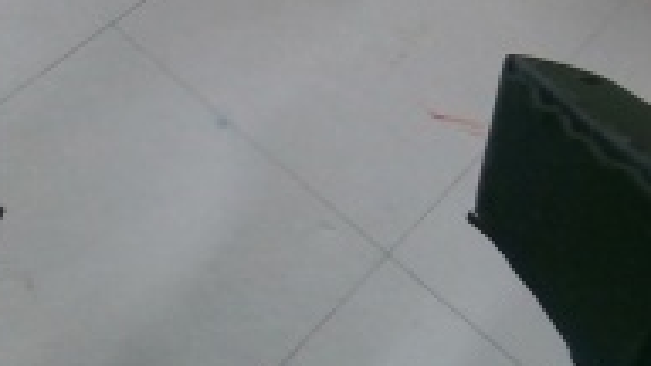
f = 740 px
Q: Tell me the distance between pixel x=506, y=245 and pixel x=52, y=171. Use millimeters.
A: approx. 104 millimeters
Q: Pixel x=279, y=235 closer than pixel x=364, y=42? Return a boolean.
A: true
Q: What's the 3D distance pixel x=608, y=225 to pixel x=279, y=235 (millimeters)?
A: approx. 87 millimeters
